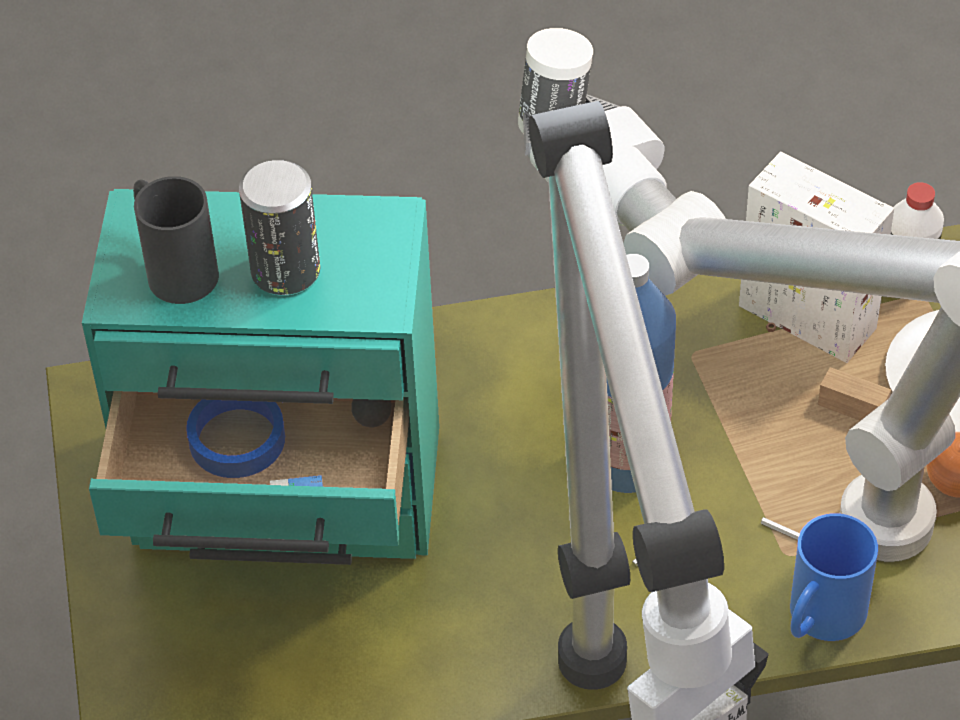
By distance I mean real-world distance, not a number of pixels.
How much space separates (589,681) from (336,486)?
31.8cm

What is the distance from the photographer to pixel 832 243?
7.723ft

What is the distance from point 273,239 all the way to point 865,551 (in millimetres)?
678

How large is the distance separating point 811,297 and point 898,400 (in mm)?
320

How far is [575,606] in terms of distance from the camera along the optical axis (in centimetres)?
243.3

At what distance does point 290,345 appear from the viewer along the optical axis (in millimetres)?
2348

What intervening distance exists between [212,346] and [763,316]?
72.2 centimetres

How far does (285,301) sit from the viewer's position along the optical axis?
2.370 meters

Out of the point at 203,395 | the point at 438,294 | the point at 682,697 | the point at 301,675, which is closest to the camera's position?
the point at 682,697

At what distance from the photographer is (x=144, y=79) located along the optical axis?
12.987 feet

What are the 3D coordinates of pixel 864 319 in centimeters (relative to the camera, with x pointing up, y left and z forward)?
(4.4, -41.7, 274.1)

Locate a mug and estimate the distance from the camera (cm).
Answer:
(829, 595), 247.6 cm

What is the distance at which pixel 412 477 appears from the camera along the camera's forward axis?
2.561 meters

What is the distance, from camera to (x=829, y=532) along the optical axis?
2522mm

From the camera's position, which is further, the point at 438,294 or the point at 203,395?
the point at 438,294

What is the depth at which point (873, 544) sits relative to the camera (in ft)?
8.147

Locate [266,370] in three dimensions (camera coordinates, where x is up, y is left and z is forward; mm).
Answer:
(-10, 201, 2378)

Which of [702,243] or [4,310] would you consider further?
[4,310]
